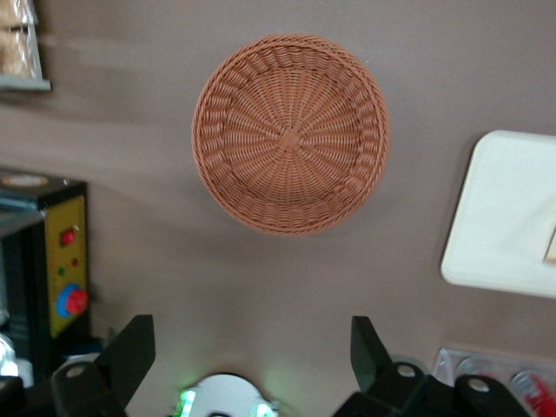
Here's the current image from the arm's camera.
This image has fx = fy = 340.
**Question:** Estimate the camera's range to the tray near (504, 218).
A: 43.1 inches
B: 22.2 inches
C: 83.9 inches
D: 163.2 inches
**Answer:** B: 22.2 inches

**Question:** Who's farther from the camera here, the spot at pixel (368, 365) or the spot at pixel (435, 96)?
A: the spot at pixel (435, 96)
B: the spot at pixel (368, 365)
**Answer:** A: the spot at pixel (435, 96)

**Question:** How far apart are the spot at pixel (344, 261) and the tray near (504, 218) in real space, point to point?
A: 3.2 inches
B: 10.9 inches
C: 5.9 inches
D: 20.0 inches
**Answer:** B: 10.9 inches

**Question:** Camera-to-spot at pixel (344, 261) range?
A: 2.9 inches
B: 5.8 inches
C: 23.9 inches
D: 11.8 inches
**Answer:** C: 23.9 inches

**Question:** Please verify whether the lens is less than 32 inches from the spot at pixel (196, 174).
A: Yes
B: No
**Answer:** A: Yes

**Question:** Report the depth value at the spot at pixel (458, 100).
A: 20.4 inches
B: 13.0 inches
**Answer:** A: 20.4 inches

